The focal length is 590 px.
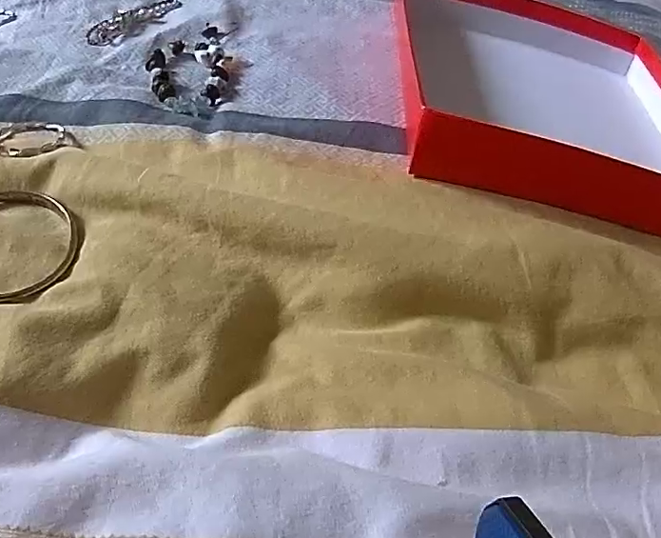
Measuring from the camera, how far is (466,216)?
25.5 centimetres

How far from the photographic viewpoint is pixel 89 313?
19.6 centimetres

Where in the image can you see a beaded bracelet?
(201, 67)

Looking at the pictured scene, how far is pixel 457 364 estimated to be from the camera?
20.8 centimetres

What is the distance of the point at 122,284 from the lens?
208 millimetres

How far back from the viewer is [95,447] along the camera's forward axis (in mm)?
165

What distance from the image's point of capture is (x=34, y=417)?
16.8 centimetres

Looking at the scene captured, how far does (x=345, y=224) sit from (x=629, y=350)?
0.132 meters

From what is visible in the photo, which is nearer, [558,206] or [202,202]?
[202,202]

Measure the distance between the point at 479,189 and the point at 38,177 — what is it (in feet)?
0.677

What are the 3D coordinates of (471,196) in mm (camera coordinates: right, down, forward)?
(67, -34, 270)

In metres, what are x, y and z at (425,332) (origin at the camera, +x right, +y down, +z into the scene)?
(0.036, 0.023, 0.218)

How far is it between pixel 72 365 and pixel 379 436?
4.12 inches

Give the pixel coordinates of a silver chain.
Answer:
(131, 21)

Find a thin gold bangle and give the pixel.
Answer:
[1,248]

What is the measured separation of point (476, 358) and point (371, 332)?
0.041 m

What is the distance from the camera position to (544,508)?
167mm

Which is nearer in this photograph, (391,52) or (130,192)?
(130,192)

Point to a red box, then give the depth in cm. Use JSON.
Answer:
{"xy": [567, 109], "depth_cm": 36.5}

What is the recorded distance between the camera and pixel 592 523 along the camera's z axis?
0.538 feet

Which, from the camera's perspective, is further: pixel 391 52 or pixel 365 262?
pixel 391 52
